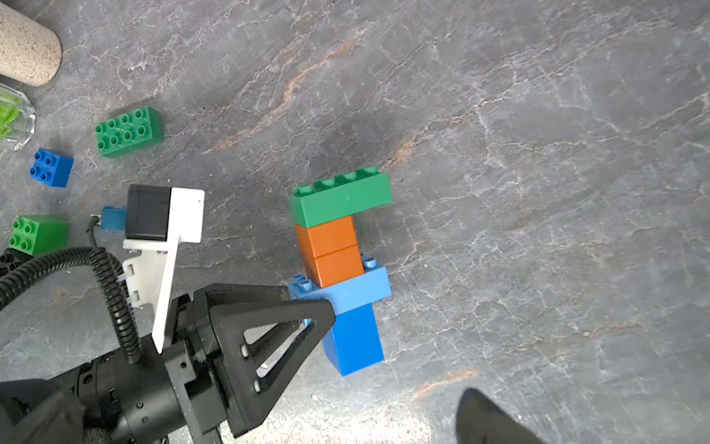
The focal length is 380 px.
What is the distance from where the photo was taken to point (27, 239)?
320 millimetres

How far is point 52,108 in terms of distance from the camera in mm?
361

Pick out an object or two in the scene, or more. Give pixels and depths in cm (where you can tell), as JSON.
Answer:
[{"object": "joined column", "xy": [342, 264], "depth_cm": 26.3}, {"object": "green oblong brick", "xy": [342, 202], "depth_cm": 26.0}, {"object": "light blue oblong brick", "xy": [364, 291], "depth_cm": 27.0}, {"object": "black brick", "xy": [7, 260]}, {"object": "blue square brick", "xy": [357, 340], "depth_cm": 27.6}]

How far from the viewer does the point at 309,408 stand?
0.342 m

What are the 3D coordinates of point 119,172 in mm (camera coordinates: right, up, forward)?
(-246, 48, 355)

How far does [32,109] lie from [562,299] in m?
0.539

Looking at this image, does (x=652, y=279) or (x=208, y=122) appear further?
(x=208, y=122)

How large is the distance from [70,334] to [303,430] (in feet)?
0.849

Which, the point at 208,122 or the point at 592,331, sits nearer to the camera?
the point at 592,331

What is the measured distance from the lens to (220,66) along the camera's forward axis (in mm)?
346

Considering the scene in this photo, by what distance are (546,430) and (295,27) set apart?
0.361 metres

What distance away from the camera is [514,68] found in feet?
1.078

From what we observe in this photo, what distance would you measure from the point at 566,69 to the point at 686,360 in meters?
0.203

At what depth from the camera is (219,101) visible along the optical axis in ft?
1.137

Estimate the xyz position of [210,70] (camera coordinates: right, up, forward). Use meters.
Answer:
(-0.142, 0.139, 0.347)

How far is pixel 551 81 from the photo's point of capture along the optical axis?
327 millimetres

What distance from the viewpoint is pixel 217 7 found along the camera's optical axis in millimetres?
346
